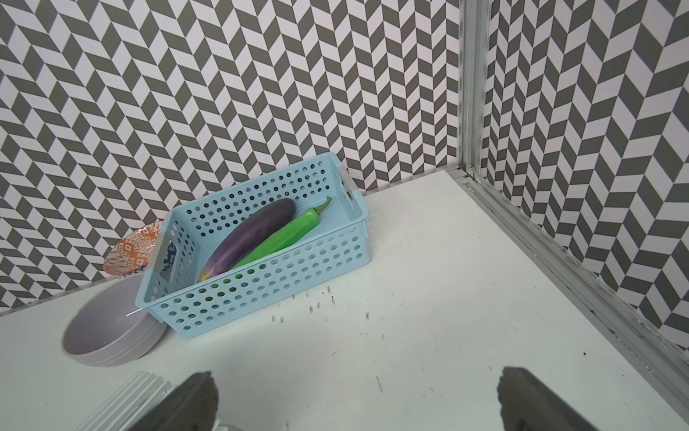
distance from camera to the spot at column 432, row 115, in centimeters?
It's roughly 55 cm from the lens.
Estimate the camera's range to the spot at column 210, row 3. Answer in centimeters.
It's about 37 cm away.
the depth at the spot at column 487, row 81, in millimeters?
Around 498 mm.
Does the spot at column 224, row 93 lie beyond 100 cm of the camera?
No.
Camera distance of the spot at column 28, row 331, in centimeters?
Approximately 45 cm.
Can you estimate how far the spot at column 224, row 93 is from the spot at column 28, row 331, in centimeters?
They're about 47 cm apart.
